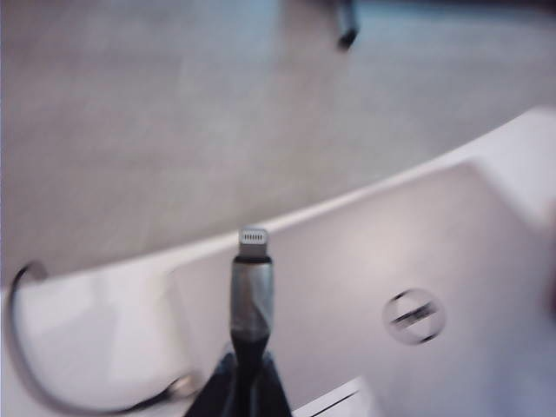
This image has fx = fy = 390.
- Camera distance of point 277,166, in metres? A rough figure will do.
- It's 1.34 metres away.
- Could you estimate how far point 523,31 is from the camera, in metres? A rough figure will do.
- Roughly 2.02 metres from the viewpoint.
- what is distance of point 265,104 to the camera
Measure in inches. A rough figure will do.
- Roughly 60 inches from the viewpoint.
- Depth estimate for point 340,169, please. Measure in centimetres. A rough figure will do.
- I'd estimate 135 centimetres.
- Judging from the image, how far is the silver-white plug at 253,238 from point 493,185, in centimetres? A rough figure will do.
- approx 37 centimetres
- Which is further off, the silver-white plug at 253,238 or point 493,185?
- point 493,185
